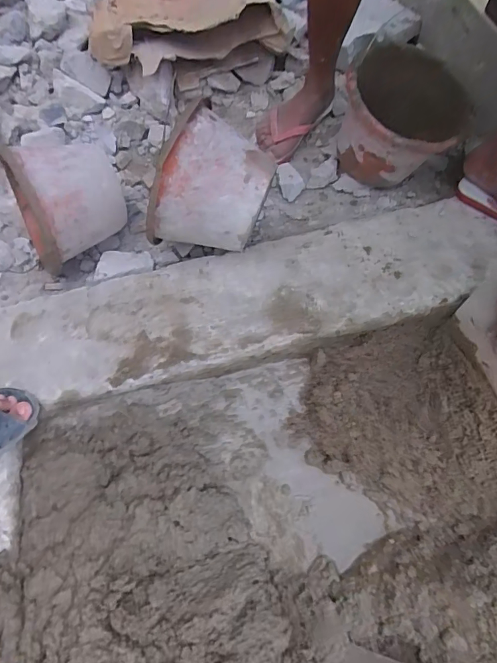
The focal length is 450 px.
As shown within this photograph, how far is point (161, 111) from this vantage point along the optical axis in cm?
104.4

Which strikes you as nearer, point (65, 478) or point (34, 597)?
point (34, 597)

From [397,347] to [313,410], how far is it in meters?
0.20

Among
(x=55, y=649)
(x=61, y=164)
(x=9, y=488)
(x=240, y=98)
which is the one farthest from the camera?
(x=240, y=98)

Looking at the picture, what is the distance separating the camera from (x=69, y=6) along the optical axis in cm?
124.8

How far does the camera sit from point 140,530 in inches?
24.65

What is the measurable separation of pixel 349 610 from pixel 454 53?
1.12 metres

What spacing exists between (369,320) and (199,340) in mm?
285

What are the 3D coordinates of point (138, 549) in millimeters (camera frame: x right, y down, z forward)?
(-152, 302, 618)

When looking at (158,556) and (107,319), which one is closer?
(158,556)

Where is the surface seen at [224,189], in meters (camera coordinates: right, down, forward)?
(-0.037, -0.223, 0.702)

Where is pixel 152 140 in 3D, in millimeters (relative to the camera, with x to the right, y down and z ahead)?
(-225, -445, 1039)

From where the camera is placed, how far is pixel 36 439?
72.9cm

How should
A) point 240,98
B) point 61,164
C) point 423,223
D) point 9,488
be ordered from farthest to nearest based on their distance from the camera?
point 240,98 → point 423,223 → point 61,164 → point 9,488

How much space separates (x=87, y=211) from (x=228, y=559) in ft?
1.96

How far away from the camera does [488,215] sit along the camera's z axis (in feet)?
2.74

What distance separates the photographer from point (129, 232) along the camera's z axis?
3.013 feet

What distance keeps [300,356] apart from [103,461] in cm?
36.8

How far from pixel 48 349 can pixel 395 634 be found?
66.7 centimetres

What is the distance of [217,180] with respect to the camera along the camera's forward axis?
0.69 meters

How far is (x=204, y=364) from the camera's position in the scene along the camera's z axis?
28.67 inches

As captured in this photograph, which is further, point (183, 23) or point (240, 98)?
point (240, 98)

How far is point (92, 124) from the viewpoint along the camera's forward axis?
1.08m
